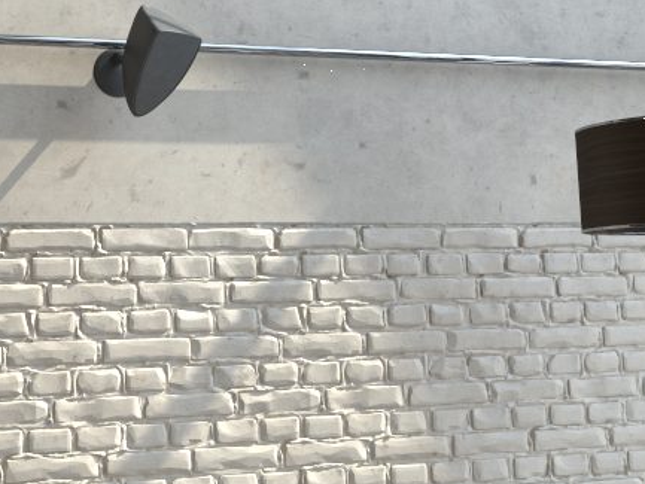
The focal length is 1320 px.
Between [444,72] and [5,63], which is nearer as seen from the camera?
[5,63]

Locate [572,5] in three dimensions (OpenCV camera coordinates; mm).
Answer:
(809, -772, 4355)

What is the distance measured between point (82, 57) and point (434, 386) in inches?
56.5

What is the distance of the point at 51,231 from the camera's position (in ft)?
11.8

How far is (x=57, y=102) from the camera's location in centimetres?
363

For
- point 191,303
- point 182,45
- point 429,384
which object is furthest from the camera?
point 429,384

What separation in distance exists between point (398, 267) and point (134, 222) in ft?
2.73

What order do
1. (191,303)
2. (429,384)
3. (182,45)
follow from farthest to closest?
1. (429,384)
2. (191,303)
3. (182,45)

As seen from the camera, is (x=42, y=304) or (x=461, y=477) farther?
(x=461, y=477)

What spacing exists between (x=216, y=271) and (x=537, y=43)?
51.9 inches

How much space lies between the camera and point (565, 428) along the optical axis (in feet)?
13.9

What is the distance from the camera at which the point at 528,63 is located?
421 centimetres

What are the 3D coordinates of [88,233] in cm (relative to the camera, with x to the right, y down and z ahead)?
(-65, -2, 365)

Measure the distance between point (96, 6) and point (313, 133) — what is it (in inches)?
29.7

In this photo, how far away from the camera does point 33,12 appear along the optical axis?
3.61 meters

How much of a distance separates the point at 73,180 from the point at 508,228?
1.39 m

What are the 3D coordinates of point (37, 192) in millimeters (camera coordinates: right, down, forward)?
(-785, -132, 3593)

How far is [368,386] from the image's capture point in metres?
3.98

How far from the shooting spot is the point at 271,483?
3831 mm

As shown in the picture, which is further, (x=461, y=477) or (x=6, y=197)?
(x=461, y=477)

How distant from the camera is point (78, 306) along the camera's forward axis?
3629 millimetres

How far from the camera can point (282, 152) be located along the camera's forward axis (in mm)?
3903

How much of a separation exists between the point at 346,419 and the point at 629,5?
1679mm
